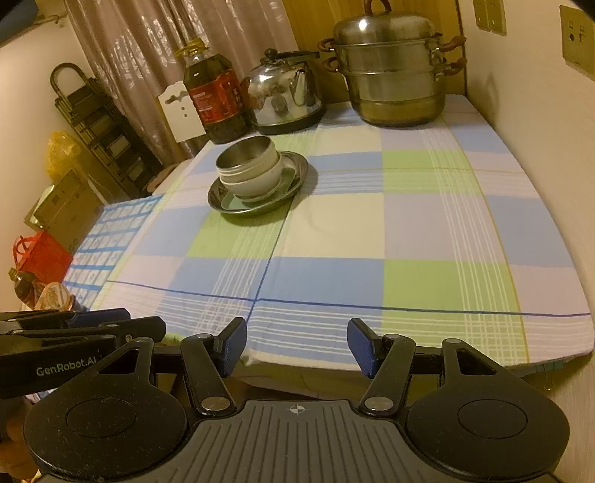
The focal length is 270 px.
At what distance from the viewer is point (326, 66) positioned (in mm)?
624

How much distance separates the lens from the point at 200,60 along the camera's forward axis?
0.620 meters

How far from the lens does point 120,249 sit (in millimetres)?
1133

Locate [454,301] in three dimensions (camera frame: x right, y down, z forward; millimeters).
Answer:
(185, 52, 287)

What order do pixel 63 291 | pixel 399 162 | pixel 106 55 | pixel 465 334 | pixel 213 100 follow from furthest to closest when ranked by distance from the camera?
pixel 106 55 → pixel 63 291 → pixel 213 100 → pixel 399 162 → pixel 465 334

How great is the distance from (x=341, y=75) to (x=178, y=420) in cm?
91.3

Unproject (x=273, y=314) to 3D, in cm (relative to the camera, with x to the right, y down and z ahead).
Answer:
(-3.0, 7.4, 35.5)

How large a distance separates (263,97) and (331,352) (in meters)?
0.671

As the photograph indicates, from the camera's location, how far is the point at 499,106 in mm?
445

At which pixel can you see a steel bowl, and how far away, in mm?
(245,152), 520 mm

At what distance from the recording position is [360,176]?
1.633 ft

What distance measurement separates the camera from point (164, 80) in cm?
158.6

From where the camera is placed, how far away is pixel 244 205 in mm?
539

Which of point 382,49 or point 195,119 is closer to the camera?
point 382,49

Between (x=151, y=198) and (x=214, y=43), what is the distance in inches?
42.90

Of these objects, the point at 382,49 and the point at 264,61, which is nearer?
the point at 382,49

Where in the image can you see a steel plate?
(298, 167)

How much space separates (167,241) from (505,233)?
61.4 cm

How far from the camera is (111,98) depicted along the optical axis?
5.769ft
